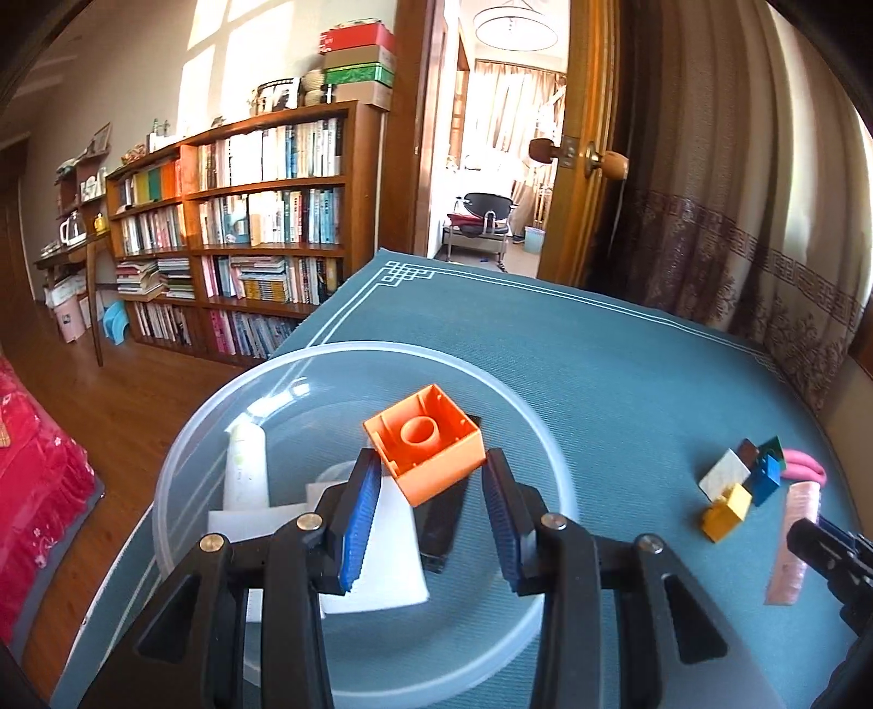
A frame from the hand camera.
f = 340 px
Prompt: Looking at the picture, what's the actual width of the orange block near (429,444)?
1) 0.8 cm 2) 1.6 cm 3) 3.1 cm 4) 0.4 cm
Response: 3)

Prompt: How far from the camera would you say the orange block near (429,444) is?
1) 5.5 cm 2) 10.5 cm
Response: 2)

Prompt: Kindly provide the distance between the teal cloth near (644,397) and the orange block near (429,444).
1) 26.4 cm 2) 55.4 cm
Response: 1)

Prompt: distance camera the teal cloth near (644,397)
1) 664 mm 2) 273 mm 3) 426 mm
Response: 2)

